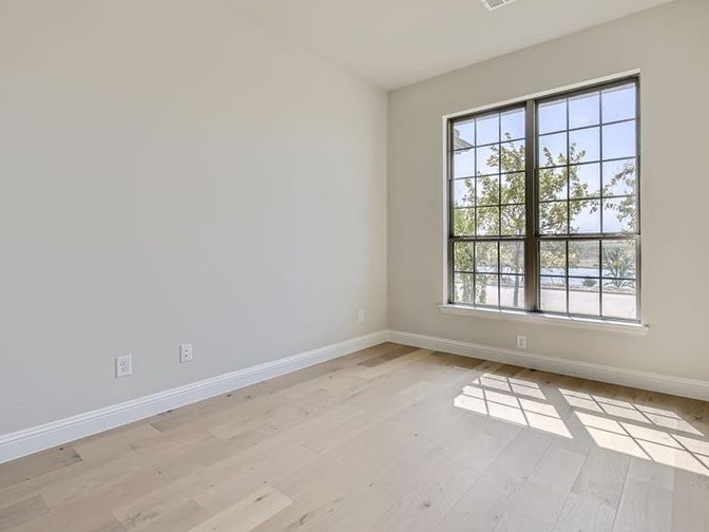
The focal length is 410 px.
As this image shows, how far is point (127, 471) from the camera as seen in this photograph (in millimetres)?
2011

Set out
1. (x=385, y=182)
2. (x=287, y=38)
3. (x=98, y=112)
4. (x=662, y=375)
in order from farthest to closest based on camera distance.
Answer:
(x=385, y=182), (x=287, y=38), (x=662, y=375), (x=98, y=112)

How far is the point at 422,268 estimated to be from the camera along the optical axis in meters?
4.16

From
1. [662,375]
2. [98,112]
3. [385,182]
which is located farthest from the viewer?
[385,182]

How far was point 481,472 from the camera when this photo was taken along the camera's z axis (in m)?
1.92

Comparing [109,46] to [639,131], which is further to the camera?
[639,131]

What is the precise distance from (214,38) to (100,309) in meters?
1.95

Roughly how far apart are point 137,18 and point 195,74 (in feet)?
1.39

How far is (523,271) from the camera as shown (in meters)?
3.53

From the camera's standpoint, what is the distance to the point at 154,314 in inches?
105

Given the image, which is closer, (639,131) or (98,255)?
(98,255)

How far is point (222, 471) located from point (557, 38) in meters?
3.79

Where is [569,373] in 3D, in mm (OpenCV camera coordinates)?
(1724, 851, 3219)

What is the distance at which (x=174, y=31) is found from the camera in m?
2.65

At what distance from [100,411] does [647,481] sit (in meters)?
2.82

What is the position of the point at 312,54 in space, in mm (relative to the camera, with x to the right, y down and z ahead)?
(-355, -1862, 3543)

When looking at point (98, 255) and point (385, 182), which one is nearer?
point (98, 255)

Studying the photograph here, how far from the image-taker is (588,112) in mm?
3156

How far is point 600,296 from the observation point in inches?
123

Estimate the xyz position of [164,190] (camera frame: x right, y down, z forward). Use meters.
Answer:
(-1.20, -0.49, 2.65)

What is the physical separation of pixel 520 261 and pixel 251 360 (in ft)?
7.88

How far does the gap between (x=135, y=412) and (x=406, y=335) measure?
8.40ft

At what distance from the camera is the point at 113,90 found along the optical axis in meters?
2.41
